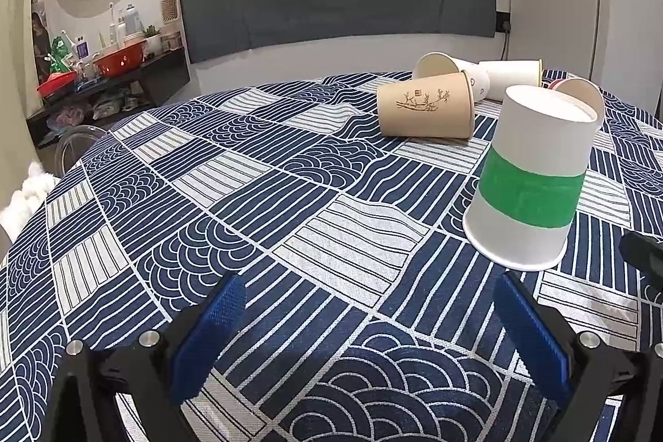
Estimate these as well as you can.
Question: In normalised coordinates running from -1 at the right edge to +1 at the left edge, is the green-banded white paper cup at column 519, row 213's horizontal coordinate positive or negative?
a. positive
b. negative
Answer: b. negative

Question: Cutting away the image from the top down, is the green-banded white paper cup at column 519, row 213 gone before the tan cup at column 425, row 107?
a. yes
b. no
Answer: b. no

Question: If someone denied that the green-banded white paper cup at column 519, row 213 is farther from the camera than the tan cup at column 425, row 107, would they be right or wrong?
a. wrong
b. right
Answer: b. right

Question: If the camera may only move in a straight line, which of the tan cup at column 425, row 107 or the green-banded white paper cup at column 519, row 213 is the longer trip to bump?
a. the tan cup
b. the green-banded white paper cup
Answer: a. the tan cup

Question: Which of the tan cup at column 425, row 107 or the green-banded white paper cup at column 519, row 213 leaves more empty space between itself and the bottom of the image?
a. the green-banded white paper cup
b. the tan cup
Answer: b. the tan cup

